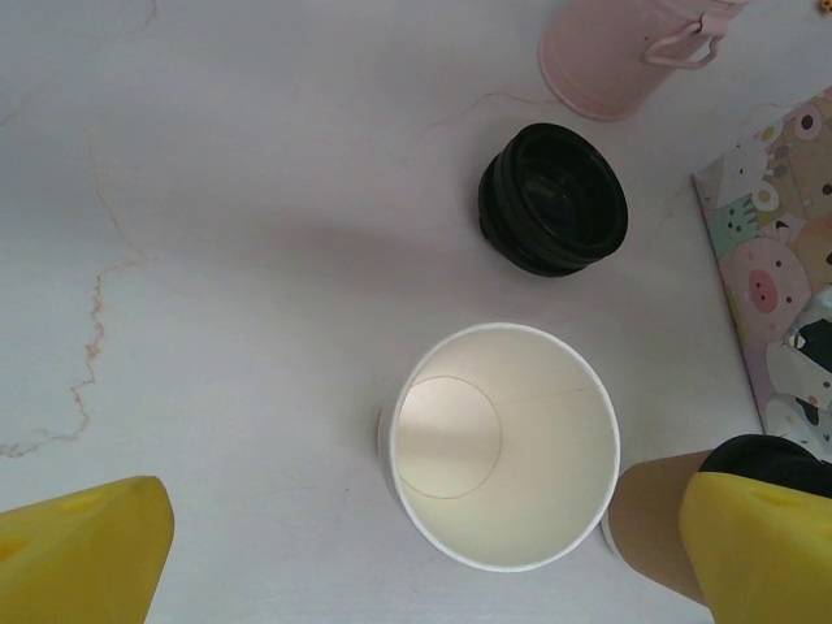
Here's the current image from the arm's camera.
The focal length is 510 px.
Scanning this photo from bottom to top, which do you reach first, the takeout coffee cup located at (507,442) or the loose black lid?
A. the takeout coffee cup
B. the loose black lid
A. the takeout coffee cup
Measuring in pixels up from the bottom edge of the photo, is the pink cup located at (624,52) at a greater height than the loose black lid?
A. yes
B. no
A. yes
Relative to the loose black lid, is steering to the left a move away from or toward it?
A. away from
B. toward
A. away from
